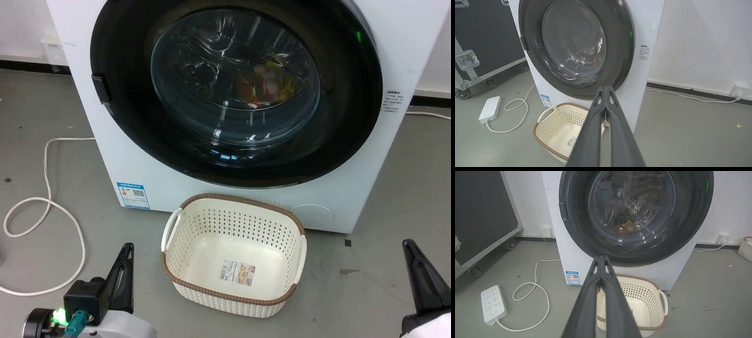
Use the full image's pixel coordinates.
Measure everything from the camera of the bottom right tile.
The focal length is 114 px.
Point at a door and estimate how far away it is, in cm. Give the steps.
Pixel: (691, 217)
Opposite edges: (566, 219), (704, 219)
Size in pixels = 704 − 566 = 138 px
True size ≈ 47.5 cm
Distance = focal length × true size / size in pixels = 114 × 47.5 / 138 = 39.2 cm
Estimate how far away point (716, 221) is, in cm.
92.2
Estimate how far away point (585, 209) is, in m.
0.425
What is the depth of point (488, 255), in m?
0.983
